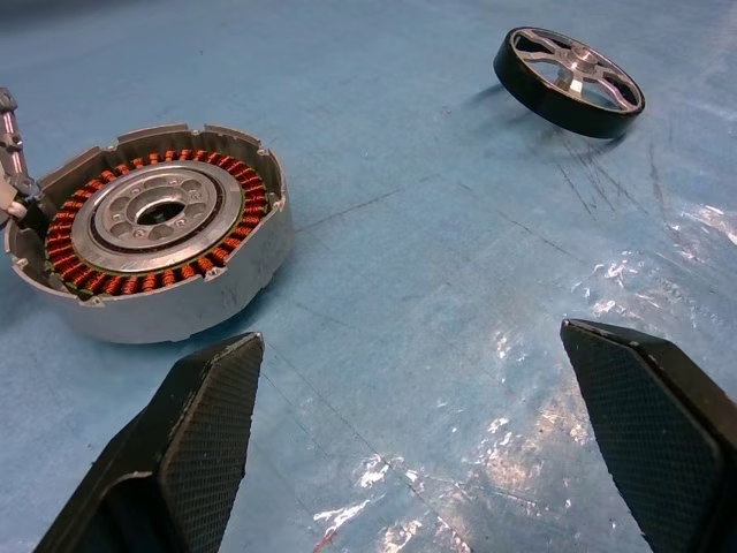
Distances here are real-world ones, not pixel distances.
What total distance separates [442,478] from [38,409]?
135 mm

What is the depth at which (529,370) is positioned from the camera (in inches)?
6.36

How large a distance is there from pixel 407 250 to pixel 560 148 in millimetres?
120

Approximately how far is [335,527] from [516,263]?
0.125 meters

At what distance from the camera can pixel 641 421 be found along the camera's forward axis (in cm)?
7.6

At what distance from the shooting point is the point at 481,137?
0.826 ft

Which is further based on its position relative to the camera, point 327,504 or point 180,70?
point 180,70

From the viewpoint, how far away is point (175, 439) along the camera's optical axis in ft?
0.212

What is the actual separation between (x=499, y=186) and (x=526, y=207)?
1.9 centimetres

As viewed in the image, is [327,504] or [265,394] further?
[265,394]

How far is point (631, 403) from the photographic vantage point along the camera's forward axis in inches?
3.11

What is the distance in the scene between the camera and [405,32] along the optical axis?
1.103 ft

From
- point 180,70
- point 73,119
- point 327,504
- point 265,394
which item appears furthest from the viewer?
point 180,70

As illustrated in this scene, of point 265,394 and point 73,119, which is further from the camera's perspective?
point 73,119

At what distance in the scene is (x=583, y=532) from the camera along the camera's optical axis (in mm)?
129

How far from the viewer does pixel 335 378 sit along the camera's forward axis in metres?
0.158

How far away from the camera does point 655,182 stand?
0.231 metres

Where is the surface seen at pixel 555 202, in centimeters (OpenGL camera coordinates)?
(9.2, 4.0, -21.9)

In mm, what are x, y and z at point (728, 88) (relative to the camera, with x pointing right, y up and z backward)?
(236, 128, -289)

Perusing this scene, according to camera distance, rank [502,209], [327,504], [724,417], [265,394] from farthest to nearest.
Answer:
[502,209] > [265,394] > [327,504] > [724,417]

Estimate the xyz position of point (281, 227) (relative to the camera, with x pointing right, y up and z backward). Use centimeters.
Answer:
(-3.2, 2.1, -16.8)

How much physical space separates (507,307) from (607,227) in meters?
0.074

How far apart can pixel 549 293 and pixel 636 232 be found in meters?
0.063
